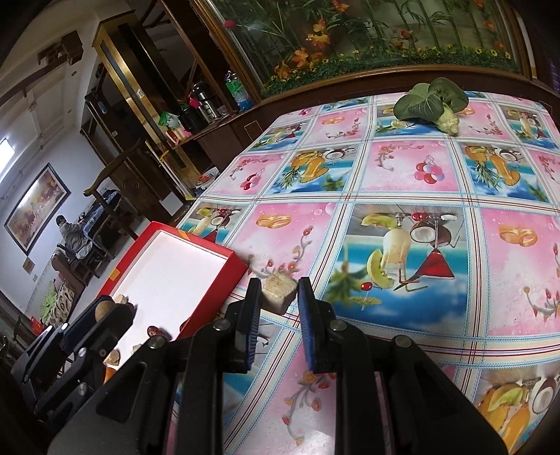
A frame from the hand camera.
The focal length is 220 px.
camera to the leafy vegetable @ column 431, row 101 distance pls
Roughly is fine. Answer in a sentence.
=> The camera sees the leafy vegetable @ column 431, row 101 at a depth of 225 mm.
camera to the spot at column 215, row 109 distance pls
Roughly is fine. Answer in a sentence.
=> The camera sees the spot at column 215, row 109 at a depth of 1536 mm.
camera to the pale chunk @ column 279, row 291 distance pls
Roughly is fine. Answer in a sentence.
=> The camera sees the pale chunk @ column 279, row 291 at a depth of 114 mm.
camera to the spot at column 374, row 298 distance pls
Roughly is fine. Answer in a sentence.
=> The camera sees the spot at column 374, row 298 at a depth of 151 mm.
